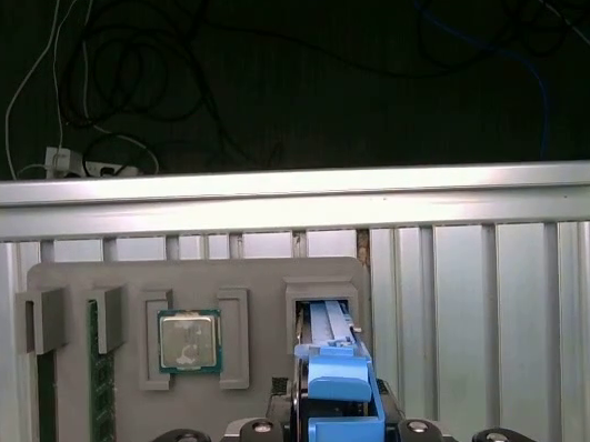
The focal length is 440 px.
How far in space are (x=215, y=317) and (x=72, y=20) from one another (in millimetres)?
1167

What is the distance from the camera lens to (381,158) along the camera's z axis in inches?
43.90

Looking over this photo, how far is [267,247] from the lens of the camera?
276 mm

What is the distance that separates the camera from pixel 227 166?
1122mm

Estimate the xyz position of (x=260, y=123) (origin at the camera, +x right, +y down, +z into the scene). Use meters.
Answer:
(-0.087, -0.246, 1.119)

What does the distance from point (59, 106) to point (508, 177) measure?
3.822ft

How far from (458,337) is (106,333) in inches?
8.35

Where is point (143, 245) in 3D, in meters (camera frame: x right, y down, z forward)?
(-0.095, 0.016, 0.278)

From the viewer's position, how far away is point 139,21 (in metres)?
1.127

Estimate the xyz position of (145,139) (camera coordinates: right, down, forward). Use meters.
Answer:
(-0.381, -0.207, 1.128)

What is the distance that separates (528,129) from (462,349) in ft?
3.348

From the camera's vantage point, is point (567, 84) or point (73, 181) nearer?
point (73, 181)

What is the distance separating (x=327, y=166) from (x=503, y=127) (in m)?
0.466

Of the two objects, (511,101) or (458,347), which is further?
(511,101)

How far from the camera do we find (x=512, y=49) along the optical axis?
1107 millimetres

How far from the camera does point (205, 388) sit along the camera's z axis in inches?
10.54

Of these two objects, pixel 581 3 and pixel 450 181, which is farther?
pixel 581 3

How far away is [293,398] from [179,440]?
40mm

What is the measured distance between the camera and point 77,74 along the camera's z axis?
44.66 inches

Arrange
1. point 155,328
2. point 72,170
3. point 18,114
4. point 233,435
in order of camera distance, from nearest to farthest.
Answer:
point 233,435 < point 155,328 < point 72,170 < point 18,114

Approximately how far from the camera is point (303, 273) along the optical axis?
26.8 centimetres

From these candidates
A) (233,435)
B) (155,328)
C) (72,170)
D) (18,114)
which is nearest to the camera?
(233,435)

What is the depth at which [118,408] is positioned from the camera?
0.884 ft
